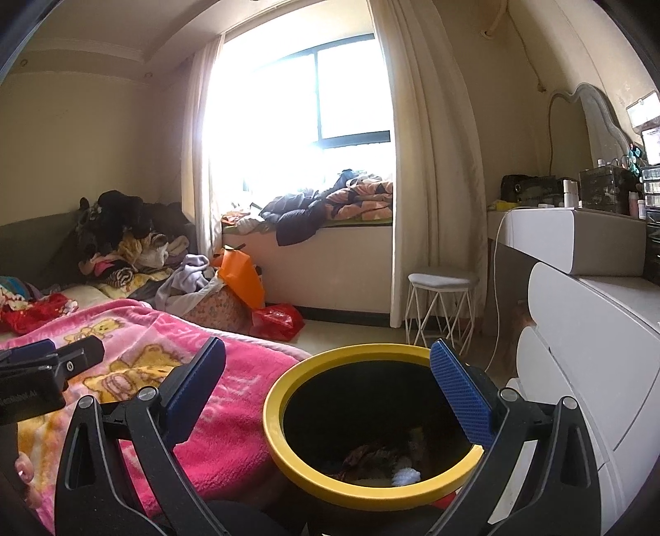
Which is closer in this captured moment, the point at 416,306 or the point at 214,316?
the point at 416,306

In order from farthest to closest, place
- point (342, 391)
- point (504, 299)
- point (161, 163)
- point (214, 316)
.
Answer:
point (161, 163) > point (214, 316) > point (504, 299) > point (342, 391)

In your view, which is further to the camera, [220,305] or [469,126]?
[220,305]

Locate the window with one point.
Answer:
(297,124)

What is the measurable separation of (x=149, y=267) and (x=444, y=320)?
2.02m

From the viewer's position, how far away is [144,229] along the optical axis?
1.45 m

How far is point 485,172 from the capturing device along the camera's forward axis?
111.9 cm

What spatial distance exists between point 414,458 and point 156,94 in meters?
3.68

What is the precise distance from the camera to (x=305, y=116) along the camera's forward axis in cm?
218.6

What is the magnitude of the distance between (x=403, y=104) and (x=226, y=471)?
4.897 feet

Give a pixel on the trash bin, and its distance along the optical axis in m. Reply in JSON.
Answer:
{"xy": [289, 450], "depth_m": 0.188}

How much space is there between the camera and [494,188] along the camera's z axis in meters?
1.12

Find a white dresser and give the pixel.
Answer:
(586, 330)

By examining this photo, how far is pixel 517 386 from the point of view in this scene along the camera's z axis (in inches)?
22.13

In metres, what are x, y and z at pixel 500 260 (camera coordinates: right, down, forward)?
(0.924, -0.053, 1.132)

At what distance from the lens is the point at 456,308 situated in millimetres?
1086

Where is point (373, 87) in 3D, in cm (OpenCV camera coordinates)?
(42.4, -170.3, 187.7)

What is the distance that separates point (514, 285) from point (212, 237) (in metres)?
2.12

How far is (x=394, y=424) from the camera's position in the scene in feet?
1.17

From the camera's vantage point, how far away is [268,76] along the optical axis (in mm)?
2215
